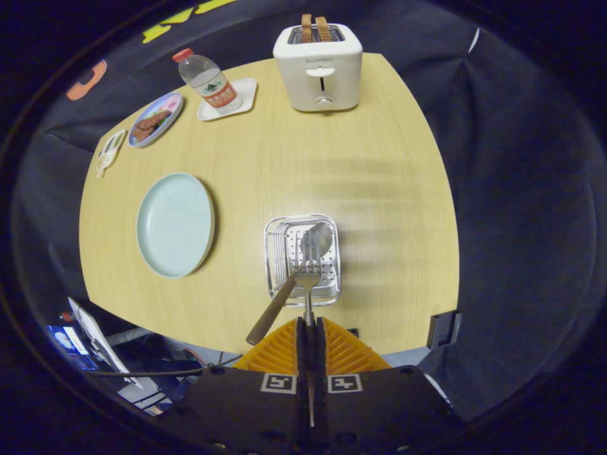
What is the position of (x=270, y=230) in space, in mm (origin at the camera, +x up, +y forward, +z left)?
(-6, 315, 51)

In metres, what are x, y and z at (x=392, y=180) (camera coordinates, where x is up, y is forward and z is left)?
(0.089, 0.301, -0.143)

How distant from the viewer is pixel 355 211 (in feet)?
0.996

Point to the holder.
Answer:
(303, 259)

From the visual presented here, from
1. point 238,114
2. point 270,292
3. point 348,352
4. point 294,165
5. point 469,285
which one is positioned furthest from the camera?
point 469,285

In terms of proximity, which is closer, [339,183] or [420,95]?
[339,183]

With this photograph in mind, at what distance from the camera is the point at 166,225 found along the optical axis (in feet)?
1.097

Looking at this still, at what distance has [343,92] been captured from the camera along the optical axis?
24.6cm

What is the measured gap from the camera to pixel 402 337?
0.889ft

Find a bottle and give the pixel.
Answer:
(208,82)

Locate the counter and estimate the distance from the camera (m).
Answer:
(347,170), 0.311 m

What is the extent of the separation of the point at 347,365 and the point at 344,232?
0.792 ft

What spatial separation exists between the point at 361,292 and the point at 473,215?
640 millimetres

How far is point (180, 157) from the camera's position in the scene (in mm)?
354

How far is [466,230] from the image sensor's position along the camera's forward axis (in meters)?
0.602

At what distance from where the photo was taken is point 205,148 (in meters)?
0.347

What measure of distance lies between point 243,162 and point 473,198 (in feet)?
2.586

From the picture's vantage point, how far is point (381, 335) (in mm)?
277

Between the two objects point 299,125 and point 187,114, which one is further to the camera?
point 187,114

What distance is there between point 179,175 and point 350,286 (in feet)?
1.222
